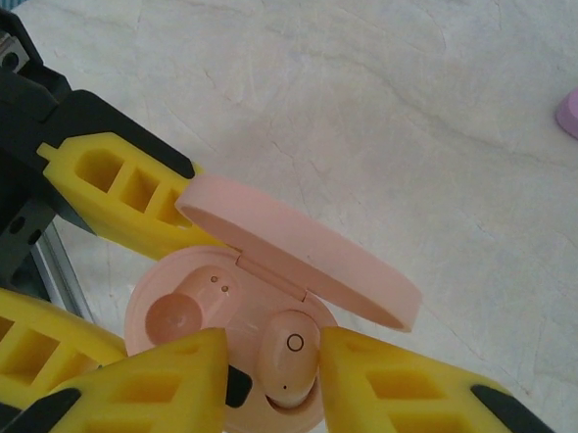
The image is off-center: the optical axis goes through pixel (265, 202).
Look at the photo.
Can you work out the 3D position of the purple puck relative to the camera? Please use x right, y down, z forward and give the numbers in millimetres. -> (251, -72, 315)
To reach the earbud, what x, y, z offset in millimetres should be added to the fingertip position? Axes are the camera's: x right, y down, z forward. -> (5, -1, 2)
